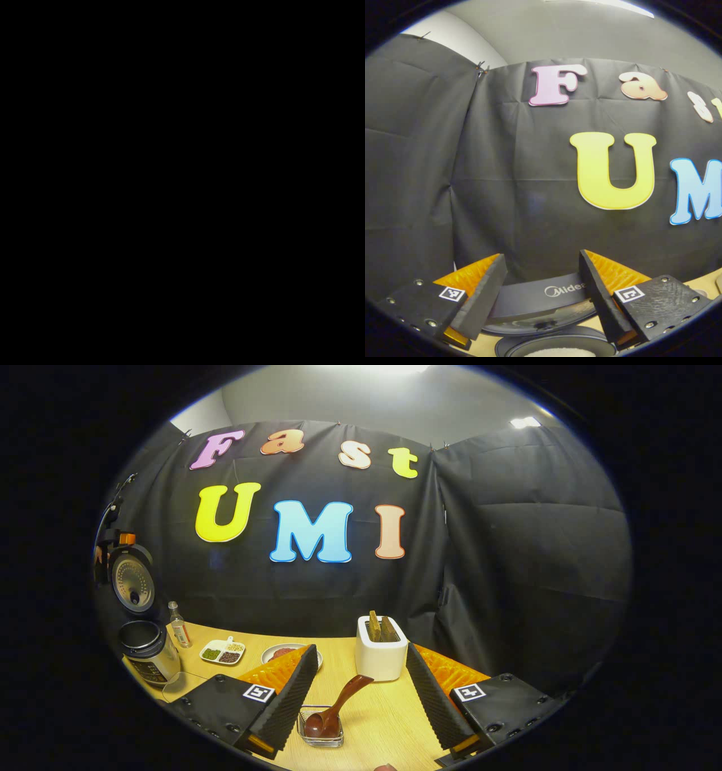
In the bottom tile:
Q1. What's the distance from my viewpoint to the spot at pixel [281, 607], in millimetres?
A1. 723 millimetres.

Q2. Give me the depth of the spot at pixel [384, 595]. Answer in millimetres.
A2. 870 millimetres.

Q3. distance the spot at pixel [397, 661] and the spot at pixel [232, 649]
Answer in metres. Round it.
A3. 0.55 metres.

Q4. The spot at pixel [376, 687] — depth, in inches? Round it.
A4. 15 inches.

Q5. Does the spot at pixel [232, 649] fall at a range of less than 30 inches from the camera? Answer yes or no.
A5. Yes.

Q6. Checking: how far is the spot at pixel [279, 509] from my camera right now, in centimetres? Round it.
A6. 69 centimetres.

